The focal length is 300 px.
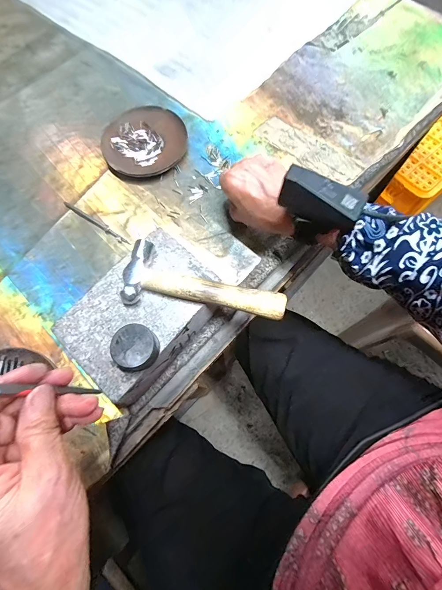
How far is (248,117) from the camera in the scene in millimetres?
427

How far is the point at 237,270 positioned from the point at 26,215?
0.29 meters

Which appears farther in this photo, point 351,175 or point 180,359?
point 351,175

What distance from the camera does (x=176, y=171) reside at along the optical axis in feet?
1.33

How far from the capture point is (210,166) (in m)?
0.41

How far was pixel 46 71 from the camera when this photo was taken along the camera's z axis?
0.47 metres

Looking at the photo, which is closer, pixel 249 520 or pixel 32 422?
pixel 32 422

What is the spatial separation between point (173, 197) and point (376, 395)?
1.159 ft

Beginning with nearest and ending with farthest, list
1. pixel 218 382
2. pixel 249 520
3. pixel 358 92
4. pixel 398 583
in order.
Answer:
1. pixel 398 583
2. pixel 249 520
3. pixel 358 92
4. pixel 218 382

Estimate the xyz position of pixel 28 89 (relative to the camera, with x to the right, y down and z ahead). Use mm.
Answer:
(-298, -317, 461)

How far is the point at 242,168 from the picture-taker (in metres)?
0.31

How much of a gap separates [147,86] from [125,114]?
69 millimetres

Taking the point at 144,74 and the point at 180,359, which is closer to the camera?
the point at 180,359

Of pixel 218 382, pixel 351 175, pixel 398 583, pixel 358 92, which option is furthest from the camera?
pixel 218 382

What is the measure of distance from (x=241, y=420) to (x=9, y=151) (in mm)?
762

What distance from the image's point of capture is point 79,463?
288 millimetres

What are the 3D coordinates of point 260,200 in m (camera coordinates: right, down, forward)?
(0.040, -0.094, 0.296)

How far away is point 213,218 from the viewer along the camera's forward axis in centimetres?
38.2

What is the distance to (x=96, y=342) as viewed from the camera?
0.897 ft

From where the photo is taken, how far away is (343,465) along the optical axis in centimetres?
31.3

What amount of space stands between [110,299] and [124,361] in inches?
2.73

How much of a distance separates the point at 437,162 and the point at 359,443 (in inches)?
30.23

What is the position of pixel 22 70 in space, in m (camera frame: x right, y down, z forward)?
(-0.317, -0.357, 0.476)
